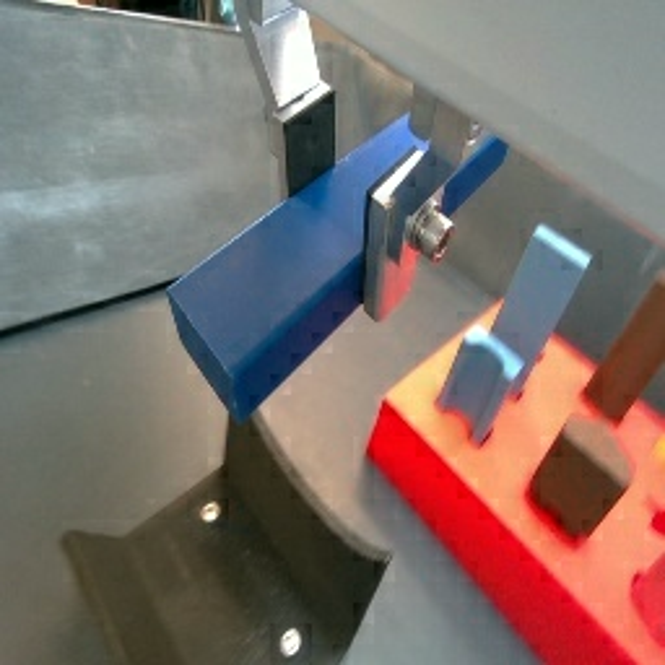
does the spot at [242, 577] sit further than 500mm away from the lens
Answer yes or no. No
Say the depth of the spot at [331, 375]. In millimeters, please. 379
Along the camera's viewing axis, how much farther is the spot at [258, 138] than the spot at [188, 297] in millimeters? 374
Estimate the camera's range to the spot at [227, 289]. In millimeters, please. 121
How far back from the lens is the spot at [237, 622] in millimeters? 221
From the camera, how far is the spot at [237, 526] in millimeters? 255
